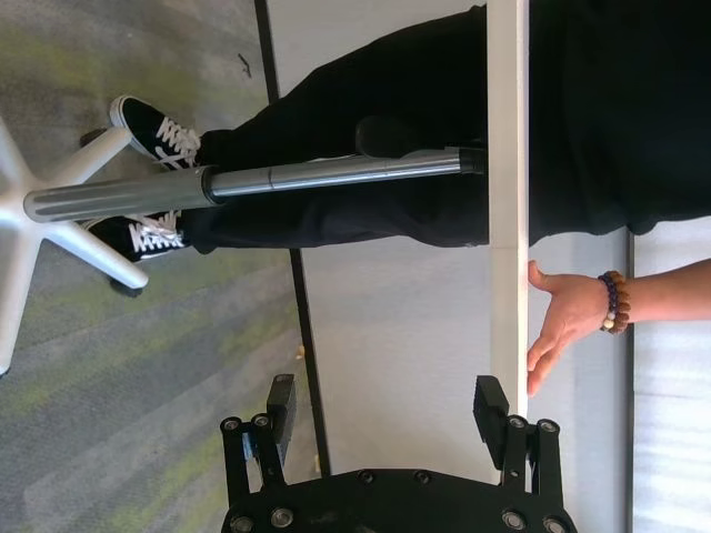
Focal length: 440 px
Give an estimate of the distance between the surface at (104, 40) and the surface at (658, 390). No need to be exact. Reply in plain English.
The surface at (104, 40) and the surface at (658, 390) are 153 cm apart.

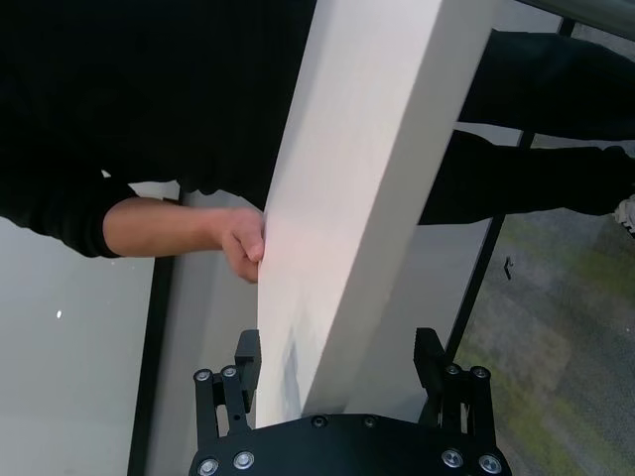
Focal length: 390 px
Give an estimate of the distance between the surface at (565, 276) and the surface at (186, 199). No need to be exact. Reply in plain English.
The surface at (565, 276) and the surface at (186, 199) are 103 cm apart.

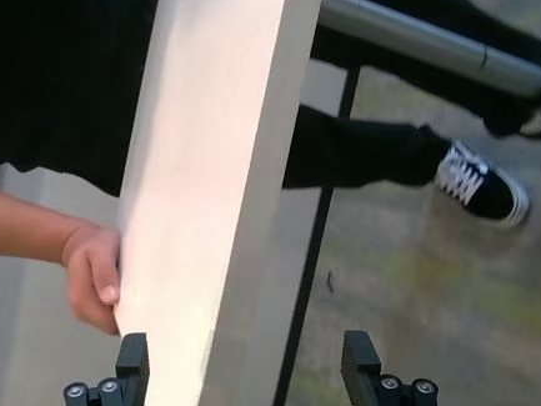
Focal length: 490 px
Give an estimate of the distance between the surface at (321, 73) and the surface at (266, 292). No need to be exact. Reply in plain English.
The surface at (321, 73) and the surface at (266, 292) are 71 cm apart.

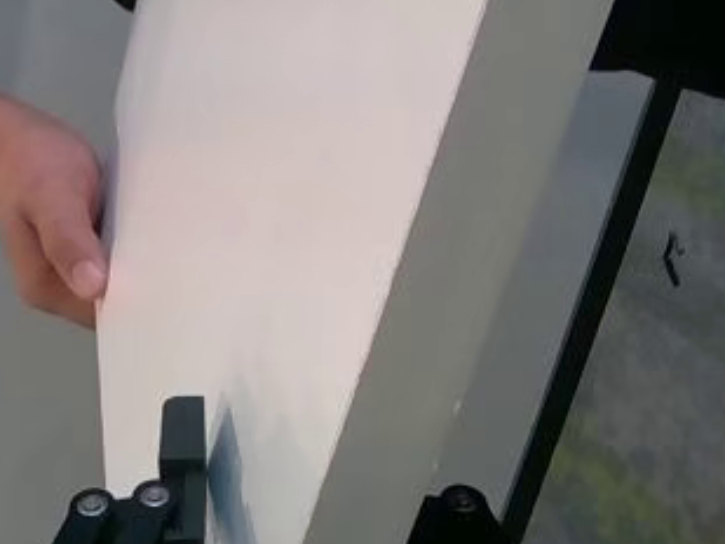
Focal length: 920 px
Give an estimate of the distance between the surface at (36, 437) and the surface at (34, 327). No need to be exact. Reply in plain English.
The surface at (36, 437) and the surface at (34, 327) are 17 cm apart.

